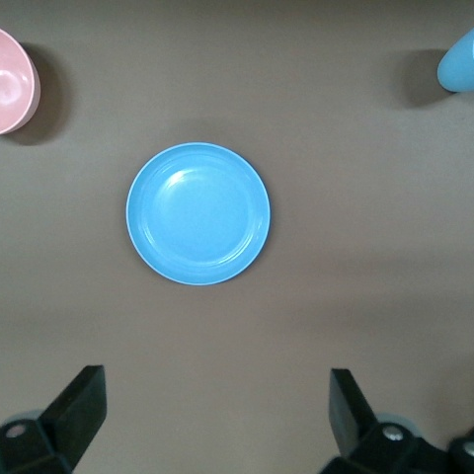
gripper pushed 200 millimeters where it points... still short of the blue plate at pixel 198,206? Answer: yes
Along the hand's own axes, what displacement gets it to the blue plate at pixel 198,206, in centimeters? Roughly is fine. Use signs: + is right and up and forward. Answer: (-5, 6, 40)
